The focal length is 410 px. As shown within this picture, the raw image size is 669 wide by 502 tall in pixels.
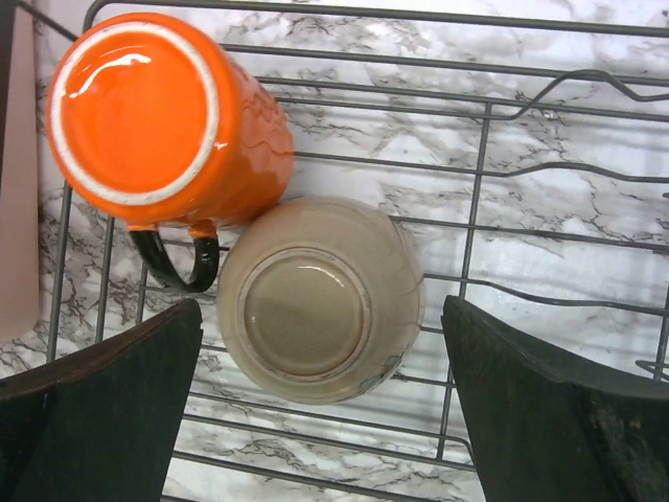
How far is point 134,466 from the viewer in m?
0.10

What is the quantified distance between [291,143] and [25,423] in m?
0.19

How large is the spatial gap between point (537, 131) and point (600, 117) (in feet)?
0.12

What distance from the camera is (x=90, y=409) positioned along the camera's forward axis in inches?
3.21

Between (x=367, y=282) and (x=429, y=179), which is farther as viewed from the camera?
(x=429, y=179)

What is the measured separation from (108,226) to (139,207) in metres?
0.14

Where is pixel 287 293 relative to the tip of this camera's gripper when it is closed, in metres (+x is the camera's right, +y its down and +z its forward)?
(-0.014, -0.003, 0.022)

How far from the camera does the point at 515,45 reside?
0.24m

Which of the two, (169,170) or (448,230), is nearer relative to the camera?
(169,170)

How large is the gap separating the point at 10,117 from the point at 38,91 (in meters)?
0.04

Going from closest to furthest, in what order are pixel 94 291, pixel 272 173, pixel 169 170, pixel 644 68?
pixel 169 170 < pixel 272 173 < pixel 644 68 < pixel 94 291

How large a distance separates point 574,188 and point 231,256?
201 millimetres

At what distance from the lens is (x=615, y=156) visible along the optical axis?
0.787 ft

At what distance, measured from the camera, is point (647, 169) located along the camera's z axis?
238 millimetres

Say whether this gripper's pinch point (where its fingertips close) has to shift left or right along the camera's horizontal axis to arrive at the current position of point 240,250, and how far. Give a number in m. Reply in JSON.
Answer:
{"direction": "left", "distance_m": 0.037}

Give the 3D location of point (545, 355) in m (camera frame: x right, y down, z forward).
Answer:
(0.046, 0.022, 0.090)

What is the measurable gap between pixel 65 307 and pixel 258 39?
224 millimetres

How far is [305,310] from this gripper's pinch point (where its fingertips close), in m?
0.02

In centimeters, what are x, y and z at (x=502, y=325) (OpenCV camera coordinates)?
(4.4, 1.9, 11.0)

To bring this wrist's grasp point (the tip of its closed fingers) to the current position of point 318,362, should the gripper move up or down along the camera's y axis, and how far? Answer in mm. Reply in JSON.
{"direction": "down", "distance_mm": 26}

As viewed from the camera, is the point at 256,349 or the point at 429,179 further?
the point at 429,179

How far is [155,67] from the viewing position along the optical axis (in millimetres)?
153

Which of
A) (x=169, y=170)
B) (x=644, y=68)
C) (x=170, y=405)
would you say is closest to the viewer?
(x=170, y=405)

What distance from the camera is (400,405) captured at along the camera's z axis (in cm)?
25.8

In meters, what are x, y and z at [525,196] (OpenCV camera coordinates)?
(0.113, -0.034, 0.245)

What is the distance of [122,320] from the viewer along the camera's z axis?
277 mm

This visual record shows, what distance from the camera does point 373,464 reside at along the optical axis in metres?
0.26
